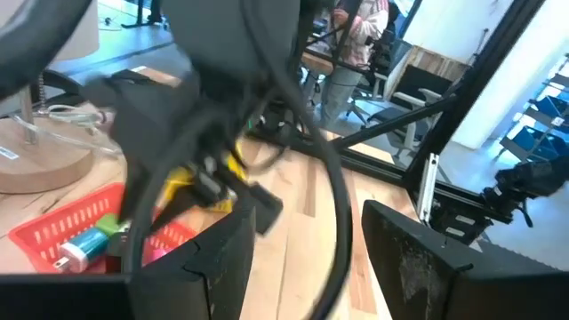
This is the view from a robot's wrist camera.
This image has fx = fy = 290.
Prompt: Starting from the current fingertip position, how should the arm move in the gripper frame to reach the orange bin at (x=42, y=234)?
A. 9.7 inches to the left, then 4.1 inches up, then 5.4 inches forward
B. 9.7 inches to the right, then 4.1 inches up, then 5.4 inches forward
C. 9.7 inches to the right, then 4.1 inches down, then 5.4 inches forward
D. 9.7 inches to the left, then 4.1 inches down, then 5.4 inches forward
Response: D. 9.7 inches to the left, then 4.1 inches down, then 5.4 inches forward

